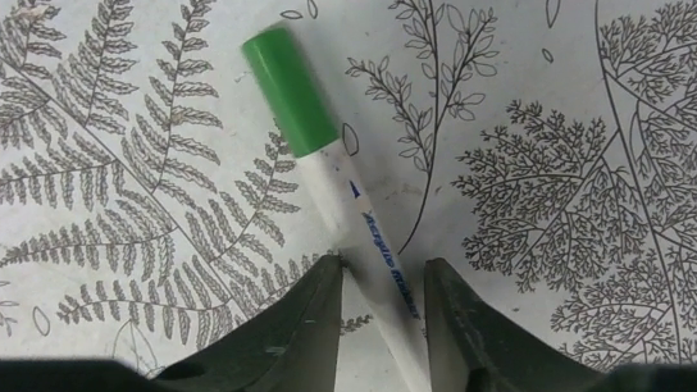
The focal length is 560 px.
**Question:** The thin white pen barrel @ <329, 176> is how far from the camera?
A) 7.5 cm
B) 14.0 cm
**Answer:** B

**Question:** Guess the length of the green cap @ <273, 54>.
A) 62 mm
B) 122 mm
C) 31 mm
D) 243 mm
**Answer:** C

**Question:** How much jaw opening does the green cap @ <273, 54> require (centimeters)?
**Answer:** 1.2 cm

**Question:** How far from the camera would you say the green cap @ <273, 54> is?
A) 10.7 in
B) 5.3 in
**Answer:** B

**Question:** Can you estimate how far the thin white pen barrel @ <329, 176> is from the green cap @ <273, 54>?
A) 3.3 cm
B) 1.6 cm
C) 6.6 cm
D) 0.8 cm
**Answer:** A

